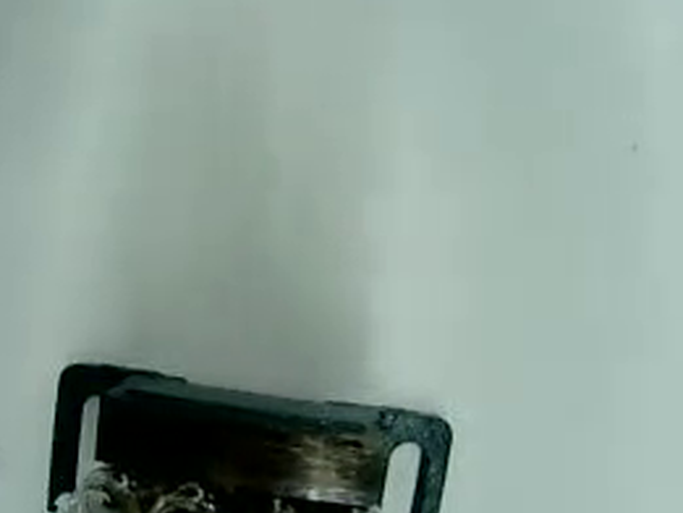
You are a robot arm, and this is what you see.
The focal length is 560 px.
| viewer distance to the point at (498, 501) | 18.5 centimeters |
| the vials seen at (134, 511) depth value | 12.7 centimeters |
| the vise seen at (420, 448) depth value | 18.1 centimeters |
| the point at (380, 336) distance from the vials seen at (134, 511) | 9.9 centimeters |
